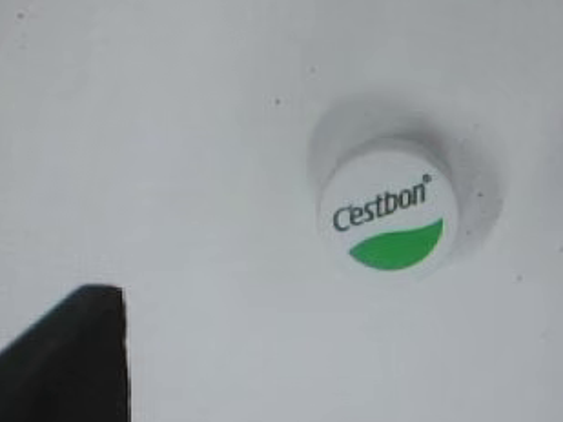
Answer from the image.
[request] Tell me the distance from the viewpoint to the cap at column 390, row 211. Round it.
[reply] 18 cm.
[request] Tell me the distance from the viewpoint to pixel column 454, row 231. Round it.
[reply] 18 cm.
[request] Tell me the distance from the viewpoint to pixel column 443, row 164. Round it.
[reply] 18 cm.
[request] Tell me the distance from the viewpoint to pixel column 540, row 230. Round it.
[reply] 19 cm.
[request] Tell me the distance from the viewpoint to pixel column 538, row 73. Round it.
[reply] 18 cm.
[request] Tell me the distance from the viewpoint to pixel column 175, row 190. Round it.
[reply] 20 cm.
